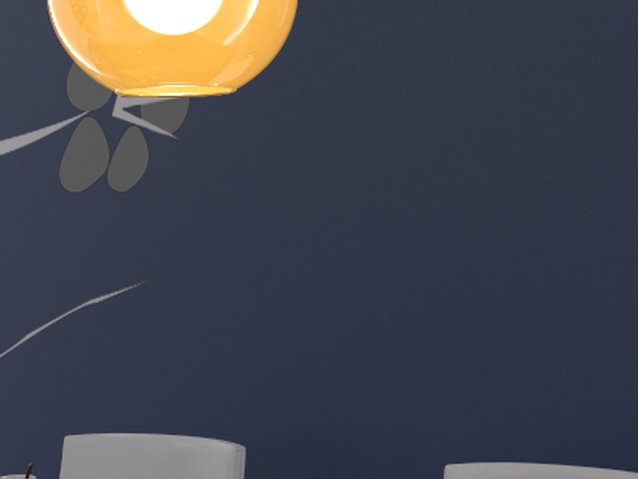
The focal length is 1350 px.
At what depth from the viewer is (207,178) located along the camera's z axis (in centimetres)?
375

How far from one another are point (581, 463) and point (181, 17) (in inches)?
73.3

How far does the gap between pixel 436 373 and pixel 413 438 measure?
7.1 inches

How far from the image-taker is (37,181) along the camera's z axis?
13.4 feet

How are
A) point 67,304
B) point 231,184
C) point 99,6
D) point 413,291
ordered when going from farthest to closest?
point 67,304 → point 231,184 → point 413,291 → point 99,6

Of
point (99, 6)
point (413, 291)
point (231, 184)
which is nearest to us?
point (99, 6)

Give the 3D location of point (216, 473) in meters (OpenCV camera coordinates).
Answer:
(-0.25, 0.56, 3.26)

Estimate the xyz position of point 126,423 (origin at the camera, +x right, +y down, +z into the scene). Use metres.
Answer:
(-0.56, 0.53, 3.92)

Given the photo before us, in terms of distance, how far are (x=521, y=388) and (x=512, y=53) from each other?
2.66ft

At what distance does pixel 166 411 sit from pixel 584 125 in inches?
57.4

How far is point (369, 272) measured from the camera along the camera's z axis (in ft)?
11.5

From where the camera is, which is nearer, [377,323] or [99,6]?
[99,6]

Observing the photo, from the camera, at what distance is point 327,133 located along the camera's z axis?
3.55m

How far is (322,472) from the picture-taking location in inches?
141

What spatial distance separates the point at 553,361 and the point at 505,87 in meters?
0.67

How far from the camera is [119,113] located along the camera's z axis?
12.8ft

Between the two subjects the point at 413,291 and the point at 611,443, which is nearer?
the point at 611,443

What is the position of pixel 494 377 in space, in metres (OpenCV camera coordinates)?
(0.43, 0.34, 3.32)

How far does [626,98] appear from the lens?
3.13 metres

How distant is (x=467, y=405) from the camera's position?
3.37 m

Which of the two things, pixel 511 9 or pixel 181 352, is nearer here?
pixel 511 9

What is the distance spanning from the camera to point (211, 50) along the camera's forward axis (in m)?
1.79

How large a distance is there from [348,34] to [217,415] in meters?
1.11
